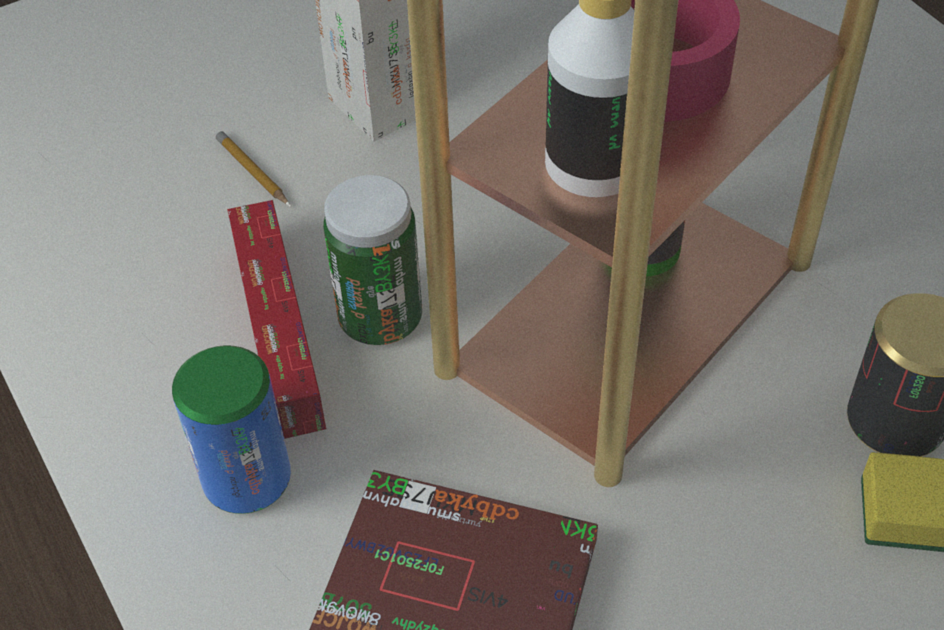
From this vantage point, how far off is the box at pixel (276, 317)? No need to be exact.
~1044 mm

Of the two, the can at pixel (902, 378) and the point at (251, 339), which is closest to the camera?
the can at pixel (902, 378)

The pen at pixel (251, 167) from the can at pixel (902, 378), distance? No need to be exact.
~586 mm

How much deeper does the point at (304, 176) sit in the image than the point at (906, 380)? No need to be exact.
~272 mm

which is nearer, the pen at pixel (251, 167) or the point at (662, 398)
the point at (662, 398)

